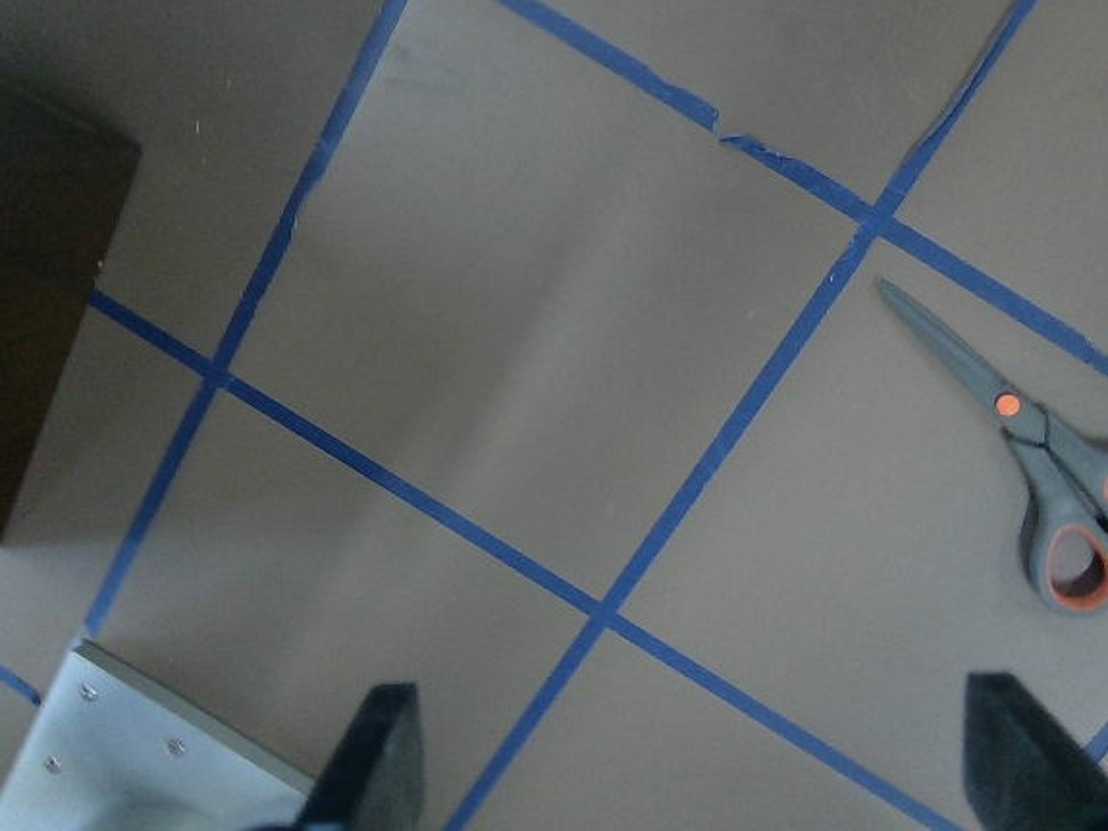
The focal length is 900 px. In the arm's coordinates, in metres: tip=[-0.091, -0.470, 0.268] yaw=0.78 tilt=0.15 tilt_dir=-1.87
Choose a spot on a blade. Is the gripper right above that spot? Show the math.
Blade: at (977, 376)
Spot straight below the gripper: (725, 391)
Gap right in the image ≈ 0.115 m
Gap up in the image ≈ 0.008 m
Image right, in the arm's axes = (cos(yaw), sin(yaw)) = (cos(0.78), sin(0.78)) = (0.711, 0.703)
Image up, in the arm's axes = (-sin(yaw), cos(yaw)) = (-0.703, 0.711)
Move = gap right × image right + gap up × image up = 0.115 × (0.711, 0.703) + 0.008 × (-0.703, 0.711) = (0.076, 0.087) m
New position = tip + move = (-0.091, -0.470) + (0.076, 0.087) = (-0.015, -0.383) m
Length of the move = √(0.076² + 0.087²) = 0.116 m
Lined up (within 0.02 m)? 0.116 ≥ 0.02, so no
